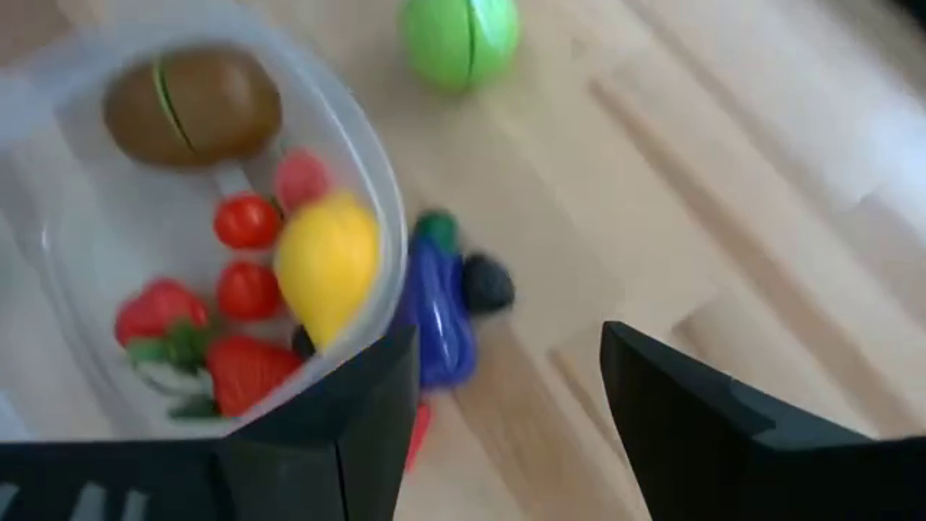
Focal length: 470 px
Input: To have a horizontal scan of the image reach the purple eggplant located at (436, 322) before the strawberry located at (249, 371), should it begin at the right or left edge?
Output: right
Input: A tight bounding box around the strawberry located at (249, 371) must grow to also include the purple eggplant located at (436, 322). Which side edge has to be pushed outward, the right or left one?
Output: right
